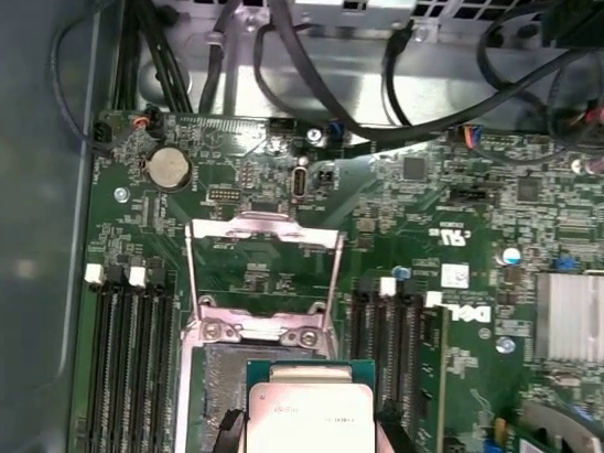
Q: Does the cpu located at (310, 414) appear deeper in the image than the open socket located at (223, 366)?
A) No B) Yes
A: A
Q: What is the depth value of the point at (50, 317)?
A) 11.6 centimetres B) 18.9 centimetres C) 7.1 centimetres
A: B
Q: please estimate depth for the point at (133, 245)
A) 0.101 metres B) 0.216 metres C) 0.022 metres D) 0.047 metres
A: B
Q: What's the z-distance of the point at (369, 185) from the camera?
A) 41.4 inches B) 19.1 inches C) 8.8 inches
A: C
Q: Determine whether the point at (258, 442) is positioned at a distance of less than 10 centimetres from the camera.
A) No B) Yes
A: A
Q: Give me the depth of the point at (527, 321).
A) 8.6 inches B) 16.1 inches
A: A
